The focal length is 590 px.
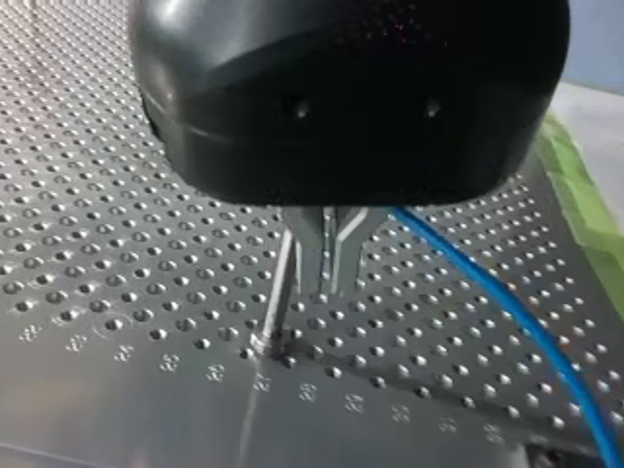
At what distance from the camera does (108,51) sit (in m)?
0.546

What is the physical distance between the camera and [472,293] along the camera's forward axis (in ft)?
1.109

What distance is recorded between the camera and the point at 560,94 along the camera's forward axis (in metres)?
0.743

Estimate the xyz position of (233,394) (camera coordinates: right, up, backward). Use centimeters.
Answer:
(-3.2, -6.6, -24.0)

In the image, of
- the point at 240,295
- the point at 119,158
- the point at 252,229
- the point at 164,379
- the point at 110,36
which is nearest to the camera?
the point at 164,379

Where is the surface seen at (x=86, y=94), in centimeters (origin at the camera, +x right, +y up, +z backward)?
(-17.6, 10.9, -45.9)

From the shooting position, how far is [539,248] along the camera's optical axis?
1.310 ft

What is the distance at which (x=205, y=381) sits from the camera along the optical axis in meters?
0.243

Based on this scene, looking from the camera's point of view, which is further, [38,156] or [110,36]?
[110,36]

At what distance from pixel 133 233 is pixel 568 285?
10.14 inches

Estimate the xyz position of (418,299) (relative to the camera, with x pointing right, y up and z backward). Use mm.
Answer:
(57, -35, -323)

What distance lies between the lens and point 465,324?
1.025ft

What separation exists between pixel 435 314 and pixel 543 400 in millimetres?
65

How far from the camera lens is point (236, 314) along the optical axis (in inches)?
11.10

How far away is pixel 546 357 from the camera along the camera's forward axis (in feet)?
0.995

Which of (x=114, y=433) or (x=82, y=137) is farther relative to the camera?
(x=82, y=137)

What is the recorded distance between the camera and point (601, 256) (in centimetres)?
40.7

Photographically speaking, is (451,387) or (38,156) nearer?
(451,387)

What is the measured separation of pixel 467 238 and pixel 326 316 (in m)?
0.139

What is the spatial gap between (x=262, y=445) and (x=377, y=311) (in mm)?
107

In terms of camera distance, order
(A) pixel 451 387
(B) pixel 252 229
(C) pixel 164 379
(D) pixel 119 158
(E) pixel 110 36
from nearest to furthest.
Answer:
(C) pixel 164 379 → (A) pixel 451 387 → (B) pixel 252 229 → (D) pixel 119 158 → (E) pixel 110 36

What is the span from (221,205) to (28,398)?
0.567 ft

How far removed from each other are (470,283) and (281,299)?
0.140m
